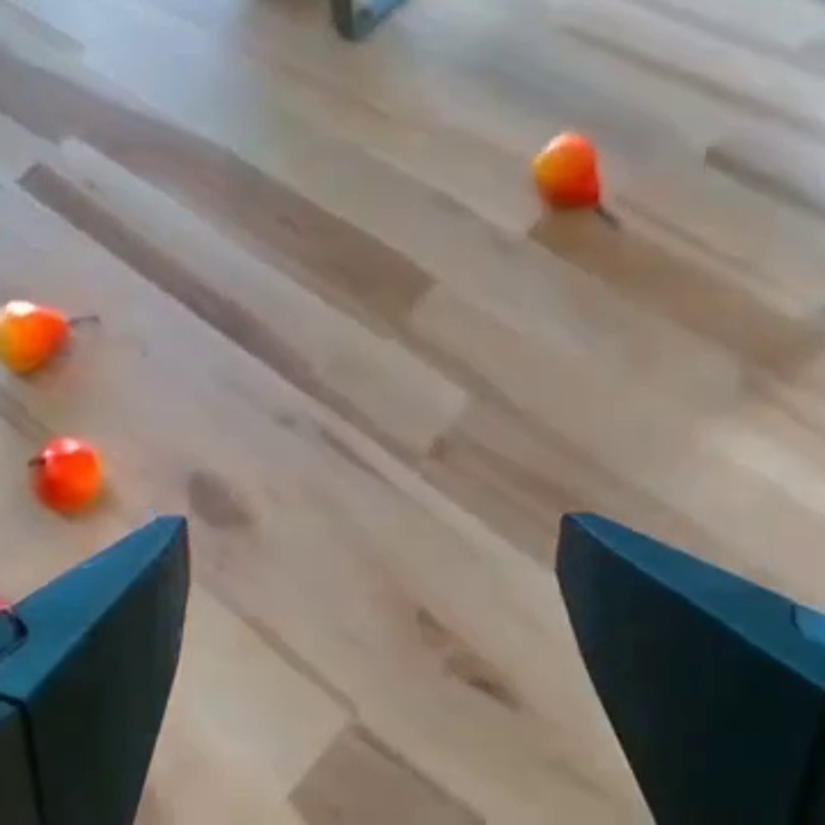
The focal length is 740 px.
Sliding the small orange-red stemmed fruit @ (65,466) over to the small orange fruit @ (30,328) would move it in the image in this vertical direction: up.
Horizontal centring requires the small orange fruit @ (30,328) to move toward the right.
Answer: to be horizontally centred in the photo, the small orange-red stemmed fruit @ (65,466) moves right.
